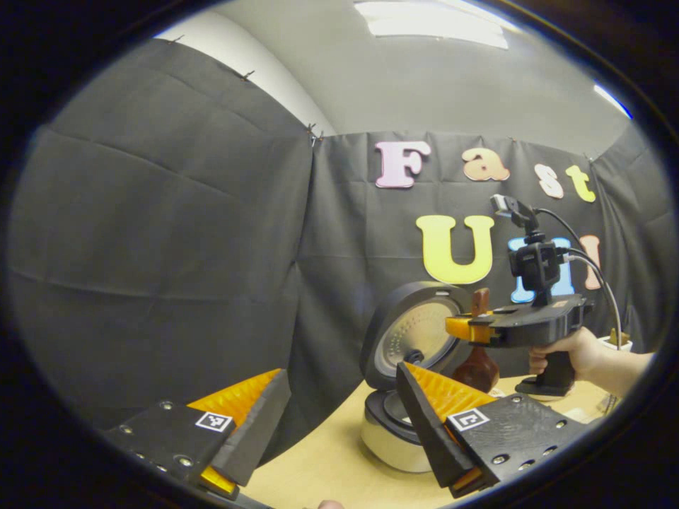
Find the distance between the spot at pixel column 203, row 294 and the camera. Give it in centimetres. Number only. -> 55.7
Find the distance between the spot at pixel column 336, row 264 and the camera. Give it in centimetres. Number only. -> 97.4
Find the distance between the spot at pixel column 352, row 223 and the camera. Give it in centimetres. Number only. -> 103.8
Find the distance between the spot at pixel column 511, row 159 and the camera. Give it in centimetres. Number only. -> 90.9
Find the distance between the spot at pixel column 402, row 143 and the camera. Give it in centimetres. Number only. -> 112.3
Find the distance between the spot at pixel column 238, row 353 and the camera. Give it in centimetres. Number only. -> 60.7
